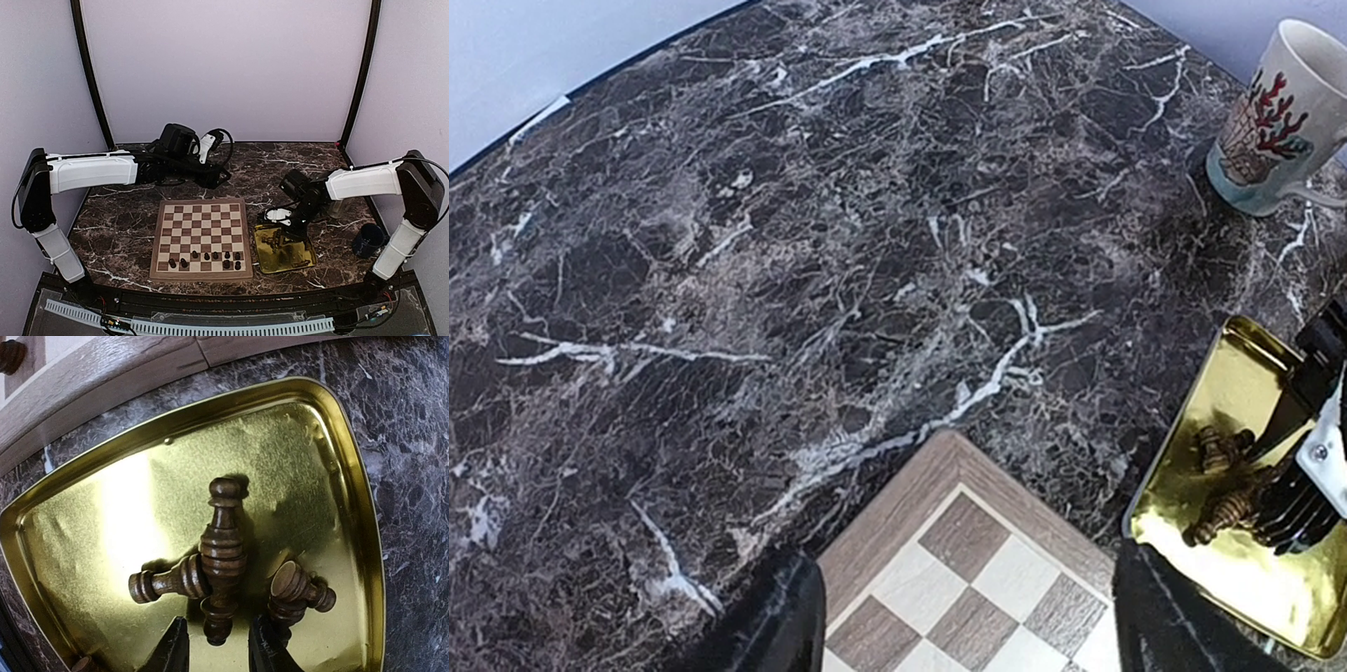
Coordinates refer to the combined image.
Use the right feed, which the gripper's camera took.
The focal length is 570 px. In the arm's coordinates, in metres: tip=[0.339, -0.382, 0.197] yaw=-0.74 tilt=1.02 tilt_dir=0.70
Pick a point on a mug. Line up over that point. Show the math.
Mug: at (1288, 106)
Going straight down, the gripper lands at: (897, 595)
Gap right in the image ≈ 0.240 m
Gap up in the image ≈ 0.269 m
Image right, in the arm's axes = (cos(yaw), sin(yaw)) = (cos(-0.74), sin(-0.74)) = (0.738, -0.674)
Image up, in the arm's axes = (-sin(yaw), cos(yaw)) = (0.674, 0.738)
Move = gap right × image right + gap up × image up = 0.240 × (0.738, -0.674) + 0.269 × (0.674, 0.738) = (0.358, 0.037) m
New position = tip + move = (0.339, -0.382) + (0.358, 0.037) = (0.697, -0.345) m
Length of the move = √(0.358² + 0.037²) = 0.360 m
Lined up to begin with (within 0.02 m)? 0.360 ≥ 0.02, so no
